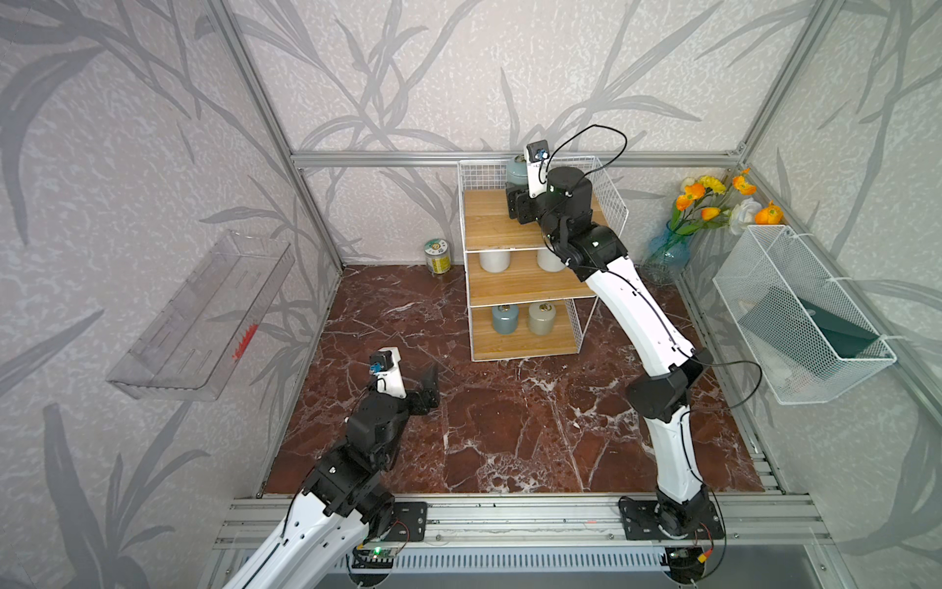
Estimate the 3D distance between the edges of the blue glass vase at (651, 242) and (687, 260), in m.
0.116
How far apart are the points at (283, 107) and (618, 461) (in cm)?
115.5
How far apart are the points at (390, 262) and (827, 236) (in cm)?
117.6
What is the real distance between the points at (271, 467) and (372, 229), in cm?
70.6
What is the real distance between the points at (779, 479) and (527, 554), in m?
0.622
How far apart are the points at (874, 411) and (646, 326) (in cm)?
50.4
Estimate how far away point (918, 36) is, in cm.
58.5
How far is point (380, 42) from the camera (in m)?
0.778
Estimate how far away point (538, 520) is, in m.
0.766
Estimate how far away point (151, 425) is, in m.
0.604
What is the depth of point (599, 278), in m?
0.542
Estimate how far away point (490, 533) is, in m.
0.740
